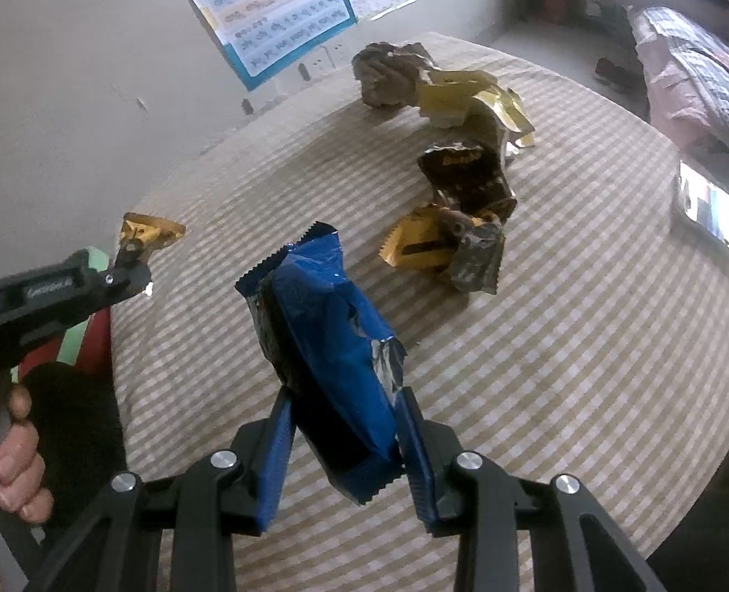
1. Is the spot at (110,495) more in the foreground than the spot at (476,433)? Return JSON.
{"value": true}
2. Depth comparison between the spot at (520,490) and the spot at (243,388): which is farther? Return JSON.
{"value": "spot at (243,388)"}
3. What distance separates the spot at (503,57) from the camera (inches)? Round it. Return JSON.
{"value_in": 12}
